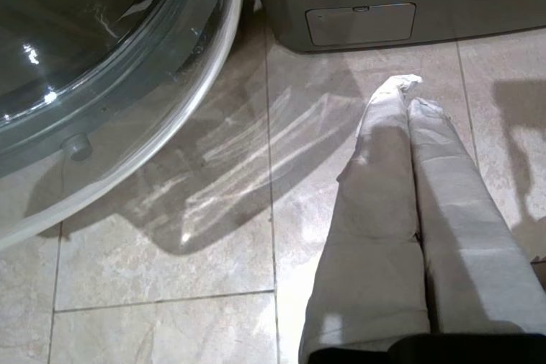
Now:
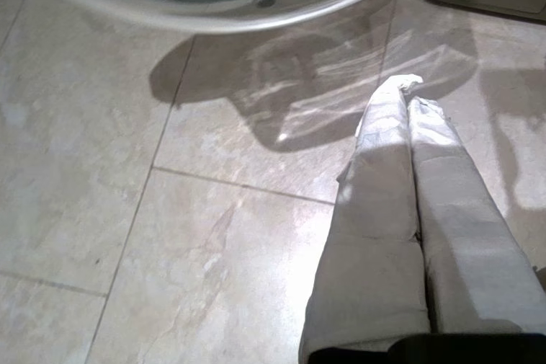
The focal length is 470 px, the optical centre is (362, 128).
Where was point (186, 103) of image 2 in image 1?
[74, 231]
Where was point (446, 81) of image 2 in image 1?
[337, 131]
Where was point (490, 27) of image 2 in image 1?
[367, 62]
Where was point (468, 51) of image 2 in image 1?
[352, 93]
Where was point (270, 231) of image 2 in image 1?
[197, 341]
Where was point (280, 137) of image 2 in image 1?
[183, 238]
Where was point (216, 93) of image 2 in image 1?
[104, 211]
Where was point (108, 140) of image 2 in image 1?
out of view
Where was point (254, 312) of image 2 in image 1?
out of view
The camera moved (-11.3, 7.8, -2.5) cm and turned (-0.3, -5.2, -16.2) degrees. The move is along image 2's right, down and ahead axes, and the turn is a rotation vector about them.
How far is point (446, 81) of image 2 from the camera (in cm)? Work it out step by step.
In image 1: (337, 131)
Lens distortion: small
Corrected for the turn = (337, 131) rotated by (0.3, 5.2, 16.2) degrees = (380, 127)
Disparity in x = 380 − 446 = -66 px
Pixels from centre = 380 − 362 = 18 px
Depth = (focal length × move right − pixels from centre × move ahead) ÷ disparity = (470 × (-11.3) − 18 × (-2.5)) ÷ (-66) = (-5311 − (-45)) ÷ (-66) = -5266 ÷ (-66) = 79.8 cm
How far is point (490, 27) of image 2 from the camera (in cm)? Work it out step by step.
In image 1: (367, 62)
Lens distortion: small
Corrected for the turn = (367, 62) rotated by (0.3, 5.2, 16.2) degrees = (428, 69)
Disparity in x = 428 − 490 = -62 px
Pixels from centre = 428 − 362 = 66 px
Depth = (focal length × move right − pixels from centre × move ahead) ÷ disparity = (470 × (-11.3) − 66 × (-2.5)) ÷ (-62) = (-5311 − (-165)) ÷ (-62) = -5146 ÷ (-62) = 83.0 cm
